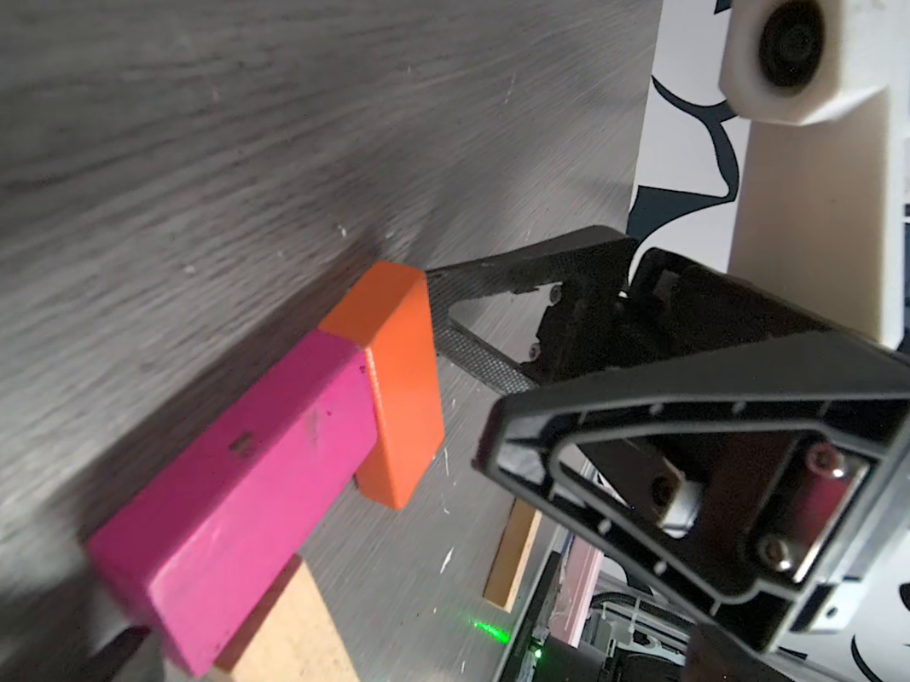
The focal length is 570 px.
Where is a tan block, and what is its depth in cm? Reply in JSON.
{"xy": [282, 672], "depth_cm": 12.4}
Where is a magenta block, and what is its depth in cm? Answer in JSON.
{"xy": [191, 551], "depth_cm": 8.9}
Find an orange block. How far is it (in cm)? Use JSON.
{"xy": [385, 317], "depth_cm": 12.8}
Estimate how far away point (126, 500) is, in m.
0.094
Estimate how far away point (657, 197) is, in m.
0.580
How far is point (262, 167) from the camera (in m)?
0.104
